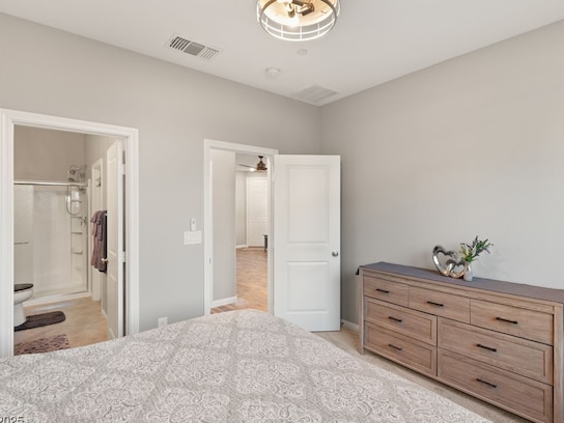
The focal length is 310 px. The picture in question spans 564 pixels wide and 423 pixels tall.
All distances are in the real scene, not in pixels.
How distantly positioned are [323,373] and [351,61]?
255cm

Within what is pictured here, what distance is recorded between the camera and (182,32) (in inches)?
93.6

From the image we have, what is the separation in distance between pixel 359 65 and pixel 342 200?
1.53 m

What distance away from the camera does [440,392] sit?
90.5 inches

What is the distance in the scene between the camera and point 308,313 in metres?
3.55

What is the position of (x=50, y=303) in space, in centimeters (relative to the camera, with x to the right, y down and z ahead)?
(-335, 133, 465)

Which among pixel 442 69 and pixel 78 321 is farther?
pixel 78 321

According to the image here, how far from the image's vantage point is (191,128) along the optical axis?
297 centimetres

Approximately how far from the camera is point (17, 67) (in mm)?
2206

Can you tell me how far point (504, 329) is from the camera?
1993mm

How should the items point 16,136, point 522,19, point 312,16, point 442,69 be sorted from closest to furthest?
point 312,16 → point 522,19 → point 442,69 → point 16,136

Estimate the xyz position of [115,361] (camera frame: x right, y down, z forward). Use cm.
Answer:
(-76, 68, 144)

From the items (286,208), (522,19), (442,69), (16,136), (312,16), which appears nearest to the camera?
(312,16)

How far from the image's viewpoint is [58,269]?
16.9 ft

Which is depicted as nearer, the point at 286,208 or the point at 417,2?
the point at 417,2

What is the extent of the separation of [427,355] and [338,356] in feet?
4.58

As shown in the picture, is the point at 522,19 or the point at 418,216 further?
the point at 418,216

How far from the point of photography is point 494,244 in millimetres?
2402

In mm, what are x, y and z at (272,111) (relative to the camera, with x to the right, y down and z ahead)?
(-105, -1156, 3574)

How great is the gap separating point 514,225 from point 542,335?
2.71 ft

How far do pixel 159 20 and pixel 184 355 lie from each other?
2.21 metres

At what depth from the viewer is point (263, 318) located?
1955mm

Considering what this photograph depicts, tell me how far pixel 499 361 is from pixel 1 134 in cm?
365
